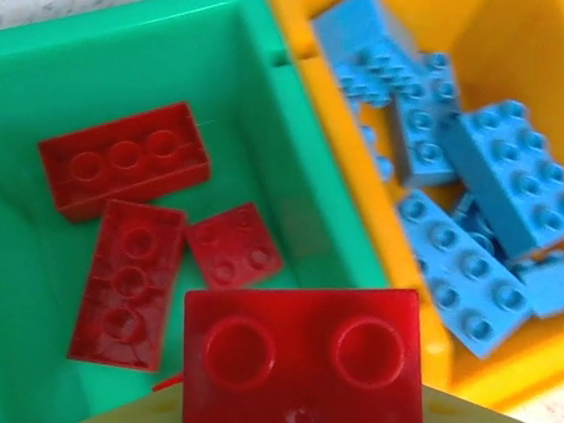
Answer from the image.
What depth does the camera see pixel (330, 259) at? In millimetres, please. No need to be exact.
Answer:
157mm.
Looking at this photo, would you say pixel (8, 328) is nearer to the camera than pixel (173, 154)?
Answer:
Yes.
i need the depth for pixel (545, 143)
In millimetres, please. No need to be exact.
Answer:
212mm.
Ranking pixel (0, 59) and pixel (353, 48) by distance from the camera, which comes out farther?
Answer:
Pixel (353, 48).
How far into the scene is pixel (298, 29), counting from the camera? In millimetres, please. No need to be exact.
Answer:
169mm.
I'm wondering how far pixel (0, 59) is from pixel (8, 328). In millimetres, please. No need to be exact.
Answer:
83mm.
